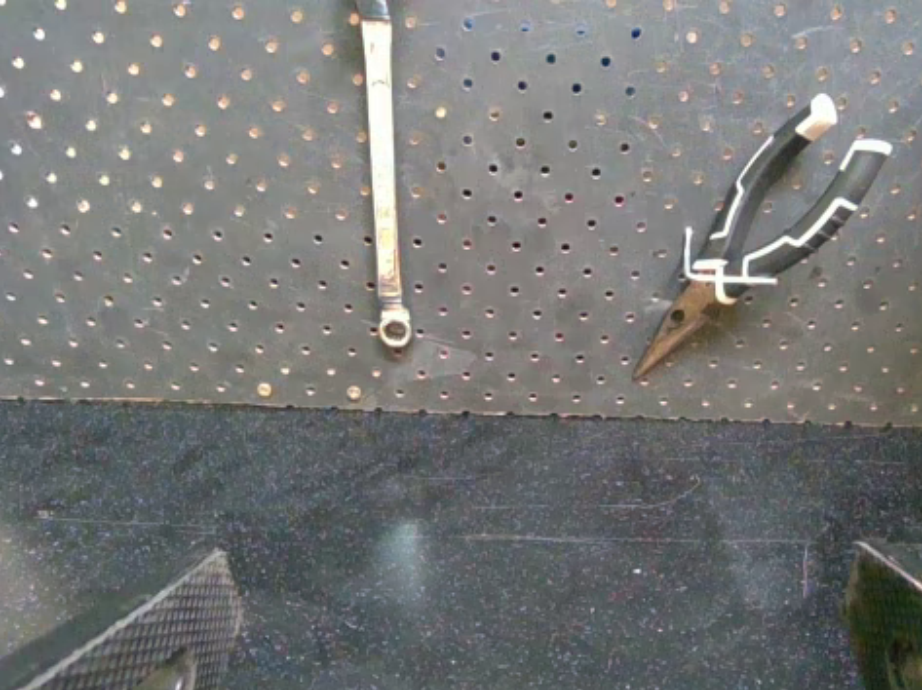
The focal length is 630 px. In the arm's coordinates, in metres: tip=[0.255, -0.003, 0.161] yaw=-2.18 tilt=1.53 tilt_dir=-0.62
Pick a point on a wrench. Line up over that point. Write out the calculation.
Wrench: at (381, 178)
Where the gripper would land: below the picture
Gap right in the picture ~ -0.085 m
Gap up in the picture ~ 0.244 m
Picture right, in the arm's axes = (cos(yaw), sin(yaw)) = (cos(-2.18), sin(-2.18)) = (-0.572, -0.820)
Picture up, in the arm's axes = (-sin(yaw), cos(yaw)) = (0.820, -0.572)
Move = gap right * picture right + gap up * picture up = -0.085 * (-0.572, -0.820) + 0.244 * (0.820, -0.572) = (0.249, -0.070) m
New position = tip + move = (0.255, -0.003) + (0.249, -0.070) = (0.504, -0.073) m
Length of the move = sqrt(0.249**2 + (-0.070)**2) = 0.259 m
Lined up before moving (within 0.02 m)? 0.259 >= 0.02, so no
